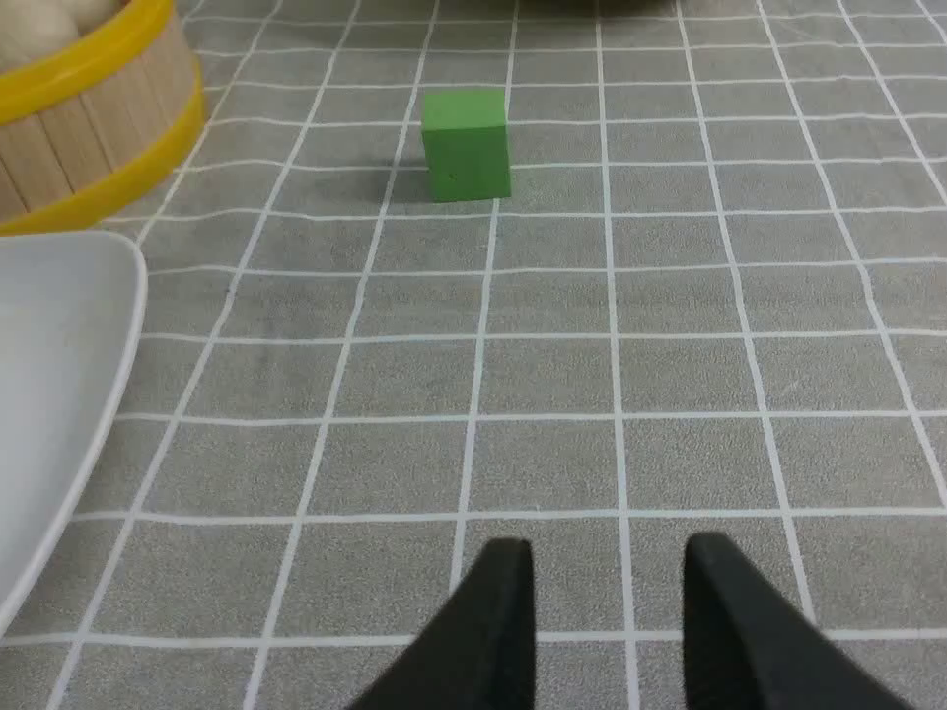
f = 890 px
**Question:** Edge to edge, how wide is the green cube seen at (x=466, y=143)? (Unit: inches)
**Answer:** 1.3 in

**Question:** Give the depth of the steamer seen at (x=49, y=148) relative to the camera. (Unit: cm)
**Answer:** 34.3 cm

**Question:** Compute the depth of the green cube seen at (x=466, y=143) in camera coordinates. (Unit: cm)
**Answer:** 35.8 cm

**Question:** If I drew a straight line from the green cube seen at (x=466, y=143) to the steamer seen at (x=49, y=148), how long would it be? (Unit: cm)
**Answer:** 15.8 cm

